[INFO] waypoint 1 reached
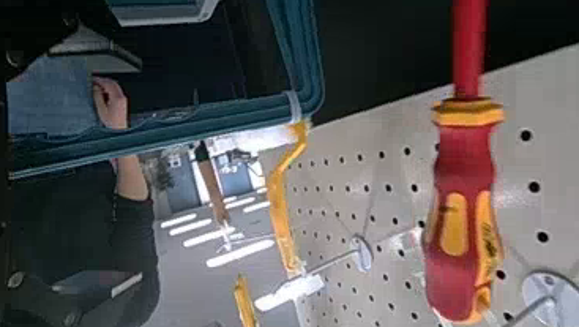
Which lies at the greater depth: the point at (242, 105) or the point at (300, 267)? The point at (300, 267), it's more distant.
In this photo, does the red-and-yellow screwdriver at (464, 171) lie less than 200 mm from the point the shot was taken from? yes
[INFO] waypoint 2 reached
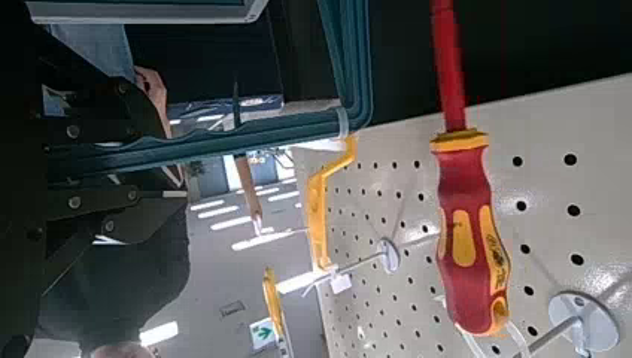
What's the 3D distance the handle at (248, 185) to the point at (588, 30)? Somewhere around 376 mm.
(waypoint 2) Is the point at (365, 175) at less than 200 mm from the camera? no
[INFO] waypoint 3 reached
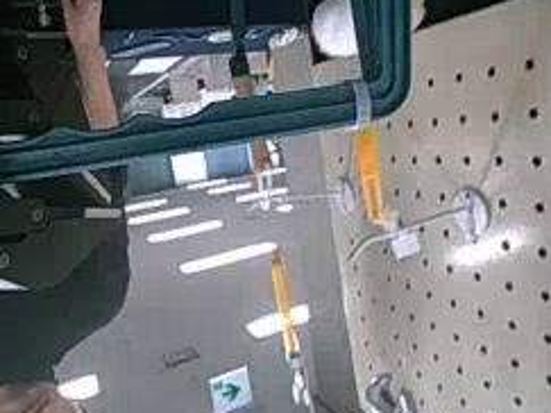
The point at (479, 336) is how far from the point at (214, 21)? That's roughly 1496 mm.
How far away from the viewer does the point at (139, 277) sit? About 4157 mm.
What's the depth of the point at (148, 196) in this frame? Approximately 4721 mm.
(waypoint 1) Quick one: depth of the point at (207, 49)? Approximately 1597 mm.
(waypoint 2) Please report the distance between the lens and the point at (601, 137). Roughly 163 mm from the viewpoint.
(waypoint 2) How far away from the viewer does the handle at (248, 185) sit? Looks like 448 mm.
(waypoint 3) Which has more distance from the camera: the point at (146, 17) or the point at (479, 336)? That would be the point at (146, 17).
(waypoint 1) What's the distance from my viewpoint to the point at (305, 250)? About 454 mm.
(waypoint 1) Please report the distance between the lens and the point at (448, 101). I'd estimate 129 mm.
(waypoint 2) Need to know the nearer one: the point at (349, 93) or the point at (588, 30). That's the point at (349, 93).
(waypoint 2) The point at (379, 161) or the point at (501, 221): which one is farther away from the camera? The point at (379, 161) is further.
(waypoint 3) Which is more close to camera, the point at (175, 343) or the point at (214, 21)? I'd say the point at (214, 21).
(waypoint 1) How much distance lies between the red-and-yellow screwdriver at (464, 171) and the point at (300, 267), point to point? Close to 219 mm.
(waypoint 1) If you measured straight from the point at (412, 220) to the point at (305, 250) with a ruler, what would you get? I'd say 211 mm.
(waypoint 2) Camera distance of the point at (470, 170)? Maybe 144 mm.
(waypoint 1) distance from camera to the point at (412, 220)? Maybe 271 mm.
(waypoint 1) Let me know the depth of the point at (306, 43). Around 163 mm.
